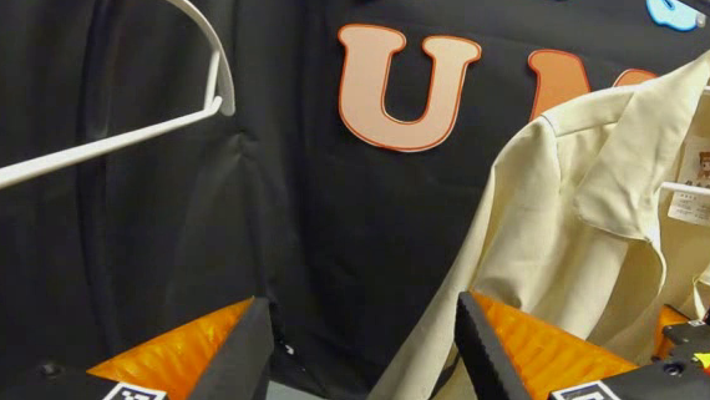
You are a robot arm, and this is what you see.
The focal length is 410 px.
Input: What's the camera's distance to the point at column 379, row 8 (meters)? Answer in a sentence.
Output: From the viewpoint of this photo, the point at column 379, row 8 is 0.839 meters away.
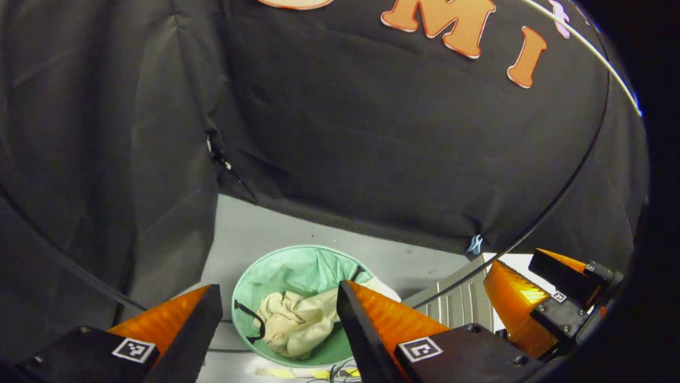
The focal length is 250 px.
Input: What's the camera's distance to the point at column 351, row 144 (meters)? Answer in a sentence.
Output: From the viewpoint of this photo, the point at column 351, row 144 is 0.937 meters away.
